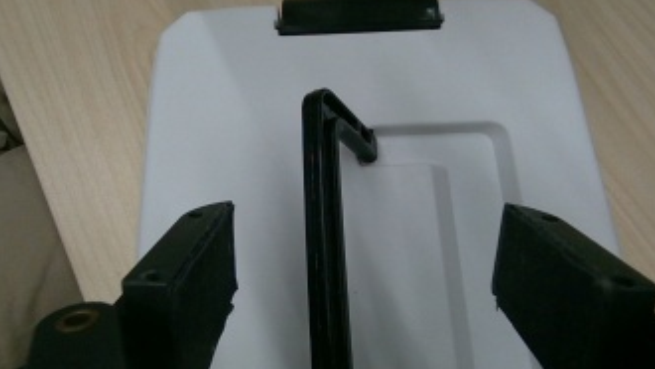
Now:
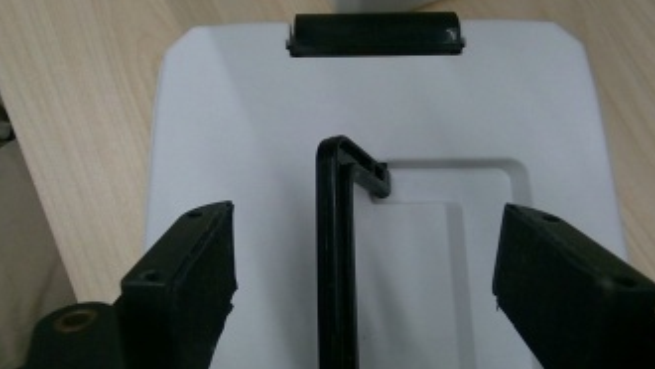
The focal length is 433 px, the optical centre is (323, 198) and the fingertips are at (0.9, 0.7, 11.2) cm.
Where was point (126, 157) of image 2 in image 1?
[123, 140]
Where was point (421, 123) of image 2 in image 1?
[405, 93]
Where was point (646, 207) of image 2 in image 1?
[628, 173]
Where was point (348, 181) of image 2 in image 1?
[333, 134]
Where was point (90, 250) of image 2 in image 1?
[92, 240]
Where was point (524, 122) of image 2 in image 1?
[504, 88]
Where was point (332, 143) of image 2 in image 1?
[316, 95]
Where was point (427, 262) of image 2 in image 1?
[416, 223]
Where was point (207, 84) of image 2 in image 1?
[200, 63]
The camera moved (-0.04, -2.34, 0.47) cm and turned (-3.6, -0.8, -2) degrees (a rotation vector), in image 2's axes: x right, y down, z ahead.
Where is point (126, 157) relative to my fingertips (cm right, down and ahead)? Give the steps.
Match in image 1: (123, 140)
Lens distortion: small
Corrected for the turn = (123, 140) rotated by (3.6, 0.8, 2) degrees = (131, 106)
Disparity in y = 106 − 157 = -51 px
Pixels from centre = 106 − 198 = -92 px
Depth = (focal length × move down − pixels from centre × move ahead) / disparity = (433 × (-2.34) − (-92) × 0.47) / (-51) = (-1013.22 − (-43.24)) / (-51) = -969.98 / (-51) = 19.0 cm
Right of the camera = (x − centre x) × depth / focal length = (126 − 323) × 19.0 / 433 = -8.6 cm
Down from the camera = (y − centre y) × depth / focal length = (157 − 198) × 19.0 / 433 = -1.8 cm
From the fingertips = (right, down, depth) − fingertips = (-8.6, -1.8, 19.0) − (0.9, 0.7, 11.2) = (-9.5, -2.5, 7.8) cm
Between the fingers? no
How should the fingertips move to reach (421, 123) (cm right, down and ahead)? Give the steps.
Match in image 1: (405, 93)
Lens distortion: small
Corrected for the turn = (405, 93) rotated by (3.6, 0.8, 2) degrees = (417, 66)
Disparity in y = 66 − 123 = -57 px
Pixels from centre = 66 − 198 = -132 px
Depth = (focal length × move down − pixels from centre × move ahead) / disparity = (433 × (-2.34) − (-132) × 0.47) / (-57) = (-1013.22 − (-62.04)) / (-57) = -951.18 / (-57) = 16.7 cm
Right of the camera = (x − centre x) × depth / focal length = (421 − 323) × 16.7 / 433 = 3.8 cm
Down from the camera = (y − centre y) × depth / focal length = (123 − 198) × 16.7 / 433 = -2.9 cm
From the fingertips = (right, down, depth) − fingertips = (3.8, -2.9, 16.7) − (0.9, 0.7, 11.2) = (2.9, -3.6, 5.5) cm
Between the fingers? no
